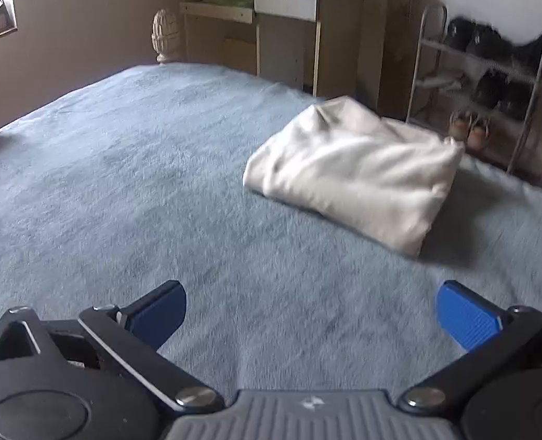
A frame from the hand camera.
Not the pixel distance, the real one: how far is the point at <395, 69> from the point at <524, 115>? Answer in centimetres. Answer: 56.2 centimetres
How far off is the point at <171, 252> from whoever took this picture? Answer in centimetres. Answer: 45.1 centimetres
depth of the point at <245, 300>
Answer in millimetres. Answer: 396 millimetres
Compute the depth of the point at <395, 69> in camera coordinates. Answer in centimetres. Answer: 141.4 centimetres
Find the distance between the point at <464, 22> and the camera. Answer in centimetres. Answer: 104.2 centimetres
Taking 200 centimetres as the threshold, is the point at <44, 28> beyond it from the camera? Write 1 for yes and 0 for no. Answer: 0
